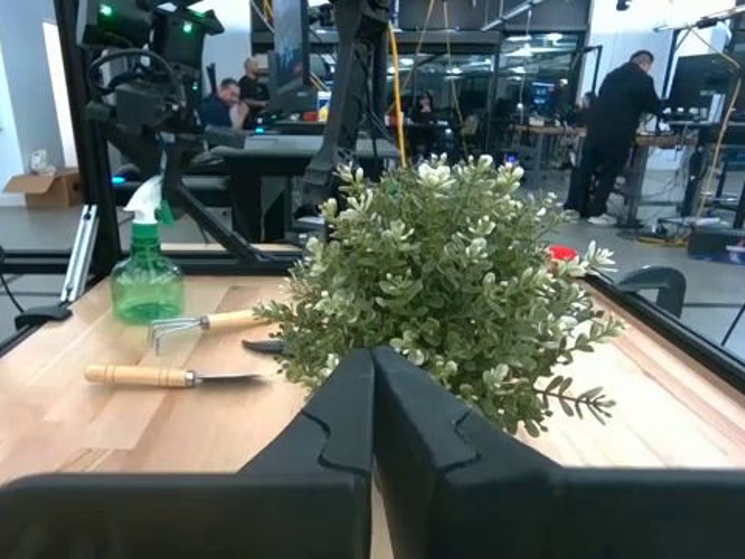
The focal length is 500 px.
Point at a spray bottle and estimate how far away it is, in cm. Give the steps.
Position in the image: (146, 277)
Endpoints: (137, 190), (150, 320)
Apparent size = sqrt((150 - 137)^2 + (320 - 190)^2) = 131 px
Physical size: about 15.1 cm
Distance = focal length * physical size / apparent size = 500 * 15.1 / 131 = 57.6 cm
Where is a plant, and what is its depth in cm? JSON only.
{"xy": [432, 278], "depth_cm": 24.3}
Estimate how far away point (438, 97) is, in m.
5.277
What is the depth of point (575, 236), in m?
4.277
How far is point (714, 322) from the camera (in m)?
2.682
